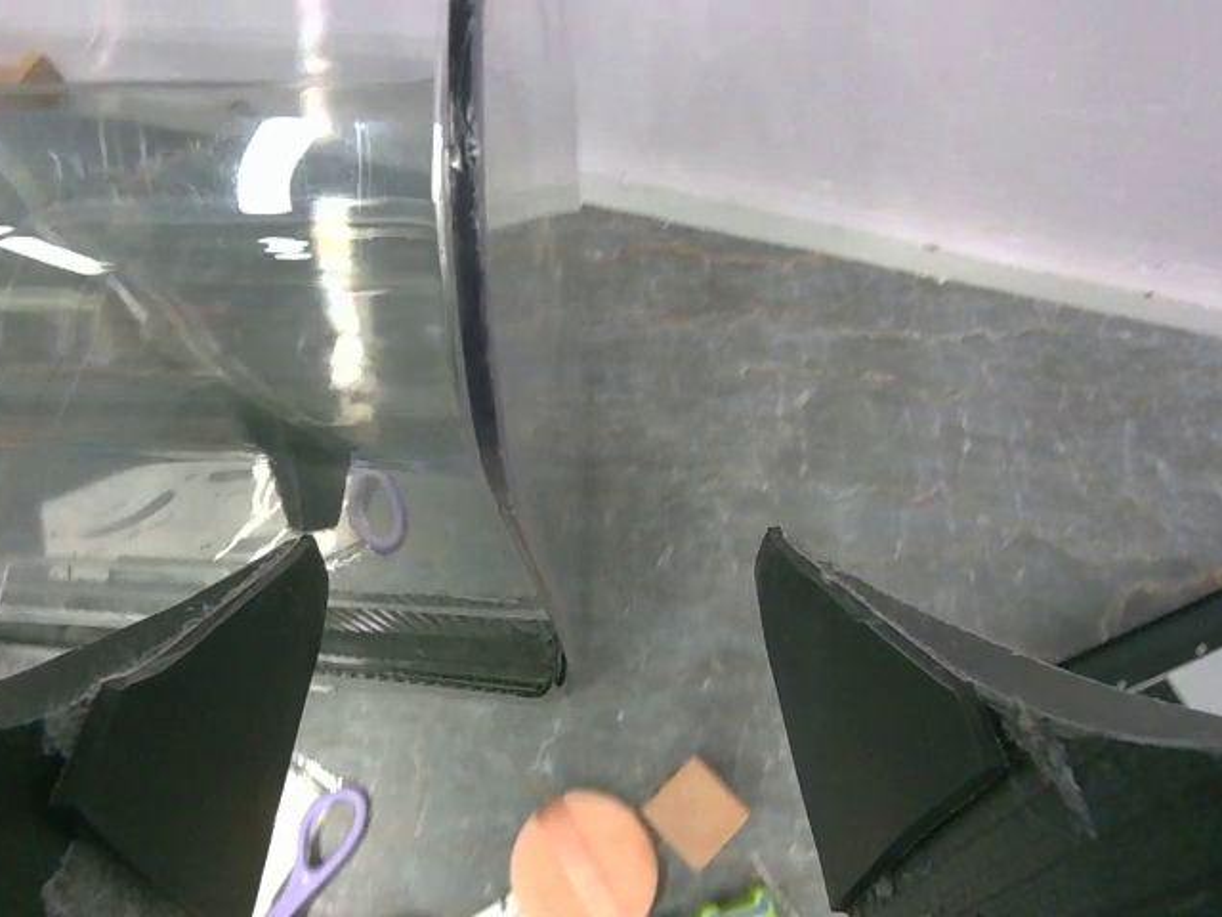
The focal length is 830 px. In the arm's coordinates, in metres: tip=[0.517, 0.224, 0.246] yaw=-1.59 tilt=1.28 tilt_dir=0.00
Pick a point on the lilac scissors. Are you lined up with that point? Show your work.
Lilac scissors: pixel (312, 874)
Where the gripper would land if lowered straight down: (575, 700)
Error right in the picture: about -0.112 m
Error up in the picture: about -0.070 m
Picture right, in the arm's axes = (cos(yaw), sin(yaw)) = (cos(-1.59), sin(-1.59)) = (-0.019, -1.000)
Picture up, in the arm's axes = (-sin(yaw), cos(yaw)) = (1.000, -0.019)
Move = error right * picture right + error up * picture up = -0.112 * (-0.019, -1.000) + (-0.070) * (1.000, -0.019) = (-0.068, 0.113) m
Target = tip + move = (0.517, 0.224) + (-0.068, 0.113) = (0.449, 0.337) m
Distance to move = sqrt((-0.068)^2 + 0.113^2) = 0.132 m
Lined up (within 0.02 m)? 0.132 >= 0.02, so no
